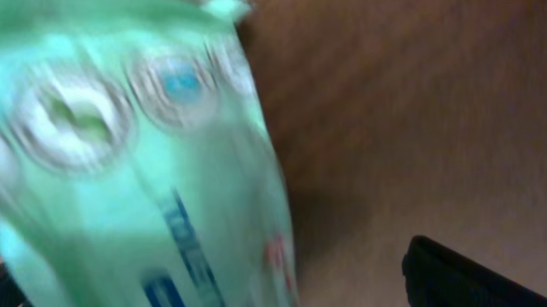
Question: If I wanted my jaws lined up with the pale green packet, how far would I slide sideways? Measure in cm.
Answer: 1.9 centimetres to the left

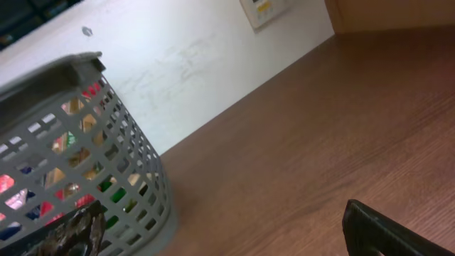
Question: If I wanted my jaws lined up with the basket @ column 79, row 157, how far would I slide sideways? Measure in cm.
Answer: 16.6 centimetres to the left

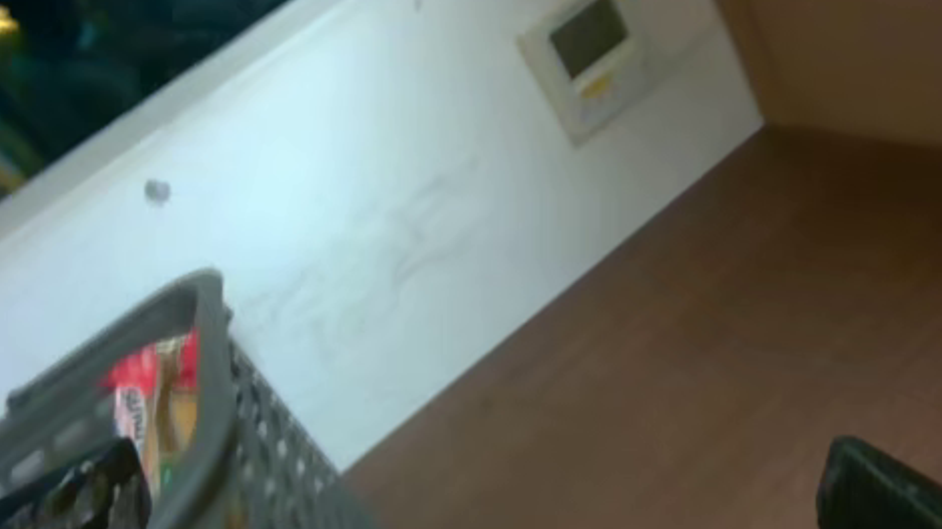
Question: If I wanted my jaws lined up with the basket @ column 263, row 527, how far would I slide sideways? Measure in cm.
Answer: 10.6 centimetres to the left

